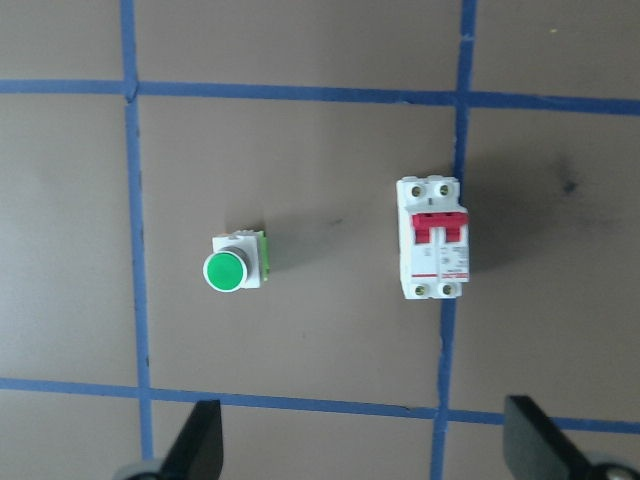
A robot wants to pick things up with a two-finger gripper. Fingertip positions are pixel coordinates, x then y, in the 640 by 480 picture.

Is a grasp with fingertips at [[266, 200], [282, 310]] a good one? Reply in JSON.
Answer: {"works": false, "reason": "slips"}

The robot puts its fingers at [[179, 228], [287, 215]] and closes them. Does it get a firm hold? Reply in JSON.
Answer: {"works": false, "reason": "slips"}

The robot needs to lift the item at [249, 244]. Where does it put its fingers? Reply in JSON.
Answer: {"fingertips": [[188, 269], [290, 250]]}

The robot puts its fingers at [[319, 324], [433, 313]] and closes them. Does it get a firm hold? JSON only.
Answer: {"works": false, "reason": "misses"}

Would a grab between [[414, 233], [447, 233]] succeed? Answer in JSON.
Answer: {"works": false, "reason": "too_narrow"}

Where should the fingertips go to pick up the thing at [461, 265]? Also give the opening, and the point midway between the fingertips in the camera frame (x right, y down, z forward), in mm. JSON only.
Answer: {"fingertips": [[388, 235], [474, 231]], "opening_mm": 59, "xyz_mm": [73, -3, 323]}

